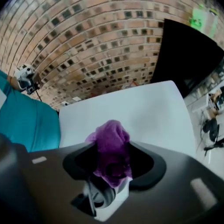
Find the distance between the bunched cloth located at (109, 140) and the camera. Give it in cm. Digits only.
8.4
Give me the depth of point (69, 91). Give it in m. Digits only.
0.716
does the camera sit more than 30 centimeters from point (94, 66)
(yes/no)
yes
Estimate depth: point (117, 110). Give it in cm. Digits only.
33.2
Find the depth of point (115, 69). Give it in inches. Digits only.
21.0
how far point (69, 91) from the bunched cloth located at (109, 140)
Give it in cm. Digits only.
86.7
